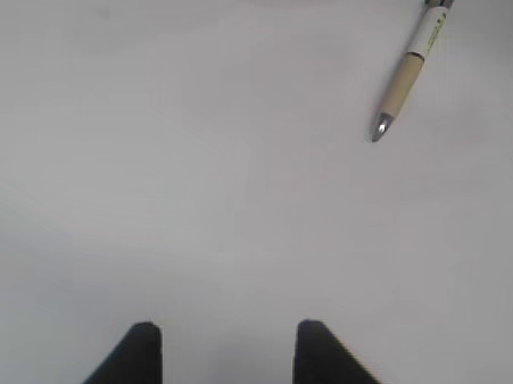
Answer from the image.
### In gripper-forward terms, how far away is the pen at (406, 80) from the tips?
about 0.226 metres

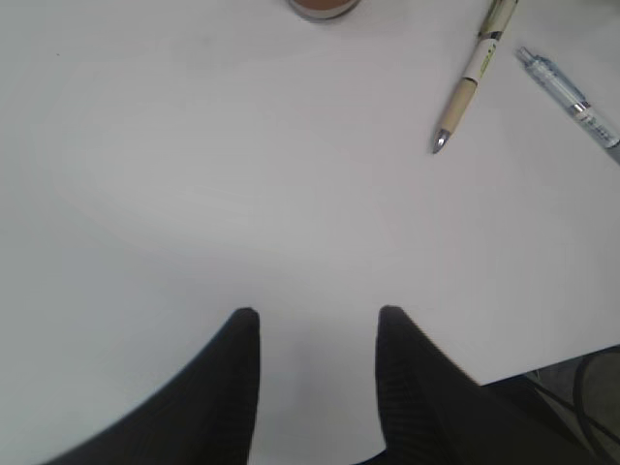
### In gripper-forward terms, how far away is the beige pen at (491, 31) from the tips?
about 0.254 metres

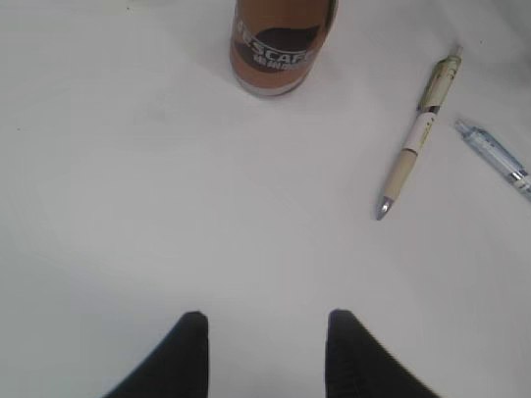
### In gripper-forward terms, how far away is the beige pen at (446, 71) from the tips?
about 0.270 metres

